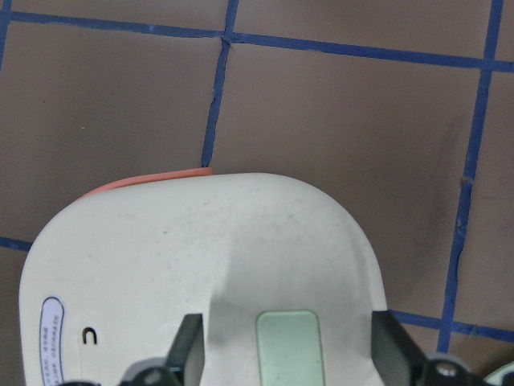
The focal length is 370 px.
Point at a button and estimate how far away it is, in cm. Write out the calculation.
Location: (289, 346)
Edges: (258, 350), (320, 347)
Span in pixels = √((320 − 258)² + (350 − 347)²) = 62 px
Actual span ≈ 2.8 cm
Distance from the camera = focal length × actual span ÷ span in pixels = 370 × 2.8 ÷ 62 = 16.7 cm
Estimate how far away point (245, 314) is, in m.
0.17
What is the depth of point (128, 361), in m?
0.18
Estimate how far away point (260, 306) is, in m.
0.17
